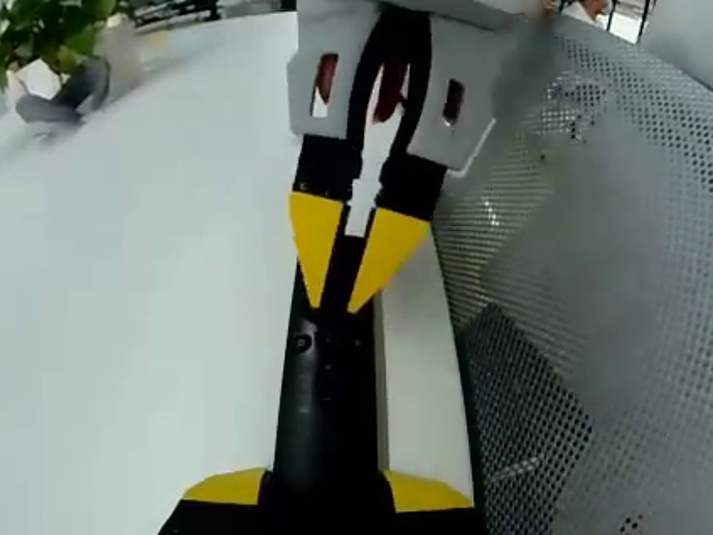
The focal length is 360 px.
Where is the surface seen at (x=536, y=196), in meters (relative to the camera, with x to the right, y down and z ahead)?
(0.108, -0.044, 0.191)

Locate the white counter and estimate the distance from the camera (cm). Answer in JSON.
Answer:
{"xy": [59, 367], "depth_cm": 14.0}

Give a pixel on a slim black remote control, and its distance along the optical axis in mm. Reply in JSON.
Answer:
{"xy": [324, 417], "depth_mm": 128}

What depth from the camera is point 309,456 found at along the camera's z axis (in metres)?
0.118

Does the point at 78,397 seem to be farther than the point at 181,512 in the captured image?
Yes

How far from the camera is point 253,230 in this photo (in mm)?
218

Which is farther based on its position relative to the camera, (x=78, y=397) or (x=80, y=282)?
(x=80, y=282)

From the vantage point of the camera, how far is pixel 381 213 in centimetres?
13.6

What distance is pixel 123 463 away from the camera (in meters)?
0.114

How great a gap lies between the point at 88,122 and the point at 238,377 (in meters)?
0.496

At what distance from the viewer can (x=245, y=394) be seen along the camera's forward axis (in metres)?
0.145

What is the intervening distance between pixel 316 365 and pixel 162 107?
42.8 cm

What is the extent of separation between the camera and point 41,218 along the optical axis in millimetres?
230

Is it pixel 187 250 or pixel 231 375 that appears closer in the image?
pixel 231 375

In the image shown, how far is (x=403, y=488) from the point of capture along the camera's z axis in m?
0.096

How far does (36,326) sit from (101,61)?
488 millimetres

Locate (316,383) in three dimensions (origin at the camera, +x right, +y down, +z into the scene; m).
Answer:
(-0.016, 0.047, 0.138)

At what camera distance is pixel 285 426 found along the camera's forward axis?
0.127m

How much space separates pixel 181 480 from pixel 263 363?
0.066m
